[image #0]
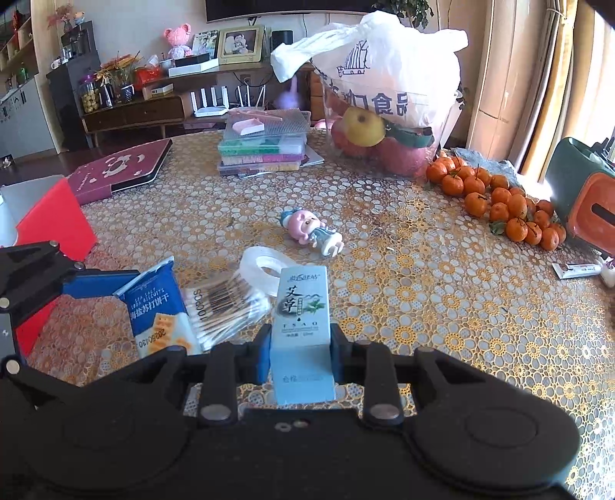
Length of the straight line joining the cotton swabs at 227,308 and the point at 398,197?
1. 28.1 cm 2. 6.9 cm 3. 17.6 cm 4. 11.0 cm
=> 1. 28.1 cm
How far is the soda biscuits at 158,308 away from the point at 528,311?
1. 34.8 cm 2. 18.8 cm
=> 1. 34.8 cm
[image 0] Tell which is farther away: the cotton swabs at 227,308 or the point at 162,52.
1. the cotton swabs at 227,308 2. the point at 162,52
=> 2. the point at 162,52
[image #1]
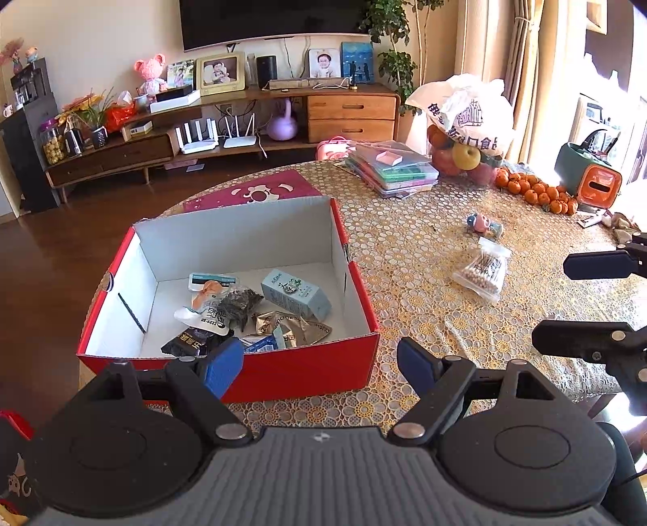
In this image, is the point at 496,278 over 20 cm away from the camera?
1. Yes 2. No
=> 1. Yes
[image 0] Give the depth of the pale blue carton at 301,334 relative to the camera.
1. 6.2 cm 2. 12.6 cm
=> 2. 12.6 cm
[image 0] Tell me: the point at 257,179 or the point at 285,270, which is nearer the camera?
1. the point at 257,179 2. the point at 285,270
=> 2. the point at 285,270
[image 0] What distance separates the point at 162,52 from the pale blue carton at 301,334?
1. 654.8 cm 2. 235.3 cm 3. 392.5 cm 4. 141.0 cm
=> 2. 235.3 cm
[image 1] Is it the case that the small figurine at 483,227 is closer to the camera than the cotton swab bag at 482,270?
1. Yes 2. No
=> 2. No
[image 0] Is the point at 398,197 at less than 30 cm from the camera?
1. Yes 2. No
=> 2. No
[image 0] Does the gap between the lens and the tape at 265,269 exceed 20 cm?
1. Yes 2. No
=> 1. Yes
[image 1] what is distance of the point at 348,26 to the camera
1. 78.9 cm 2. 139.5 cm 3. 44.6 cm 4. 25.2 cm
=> 2. 139.5 cm
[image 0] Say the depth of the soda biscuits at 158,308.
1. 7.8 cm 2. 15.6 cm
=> 2. 15.6 cm
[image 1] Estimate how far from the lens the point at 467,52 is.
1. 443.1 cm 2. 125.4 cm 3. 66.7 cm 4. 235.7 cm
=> 2. 125.4 cm
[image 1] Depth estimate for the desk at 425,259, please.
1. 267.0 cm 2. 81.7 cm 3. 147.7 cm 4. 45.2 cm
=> 4. 45.2 cm
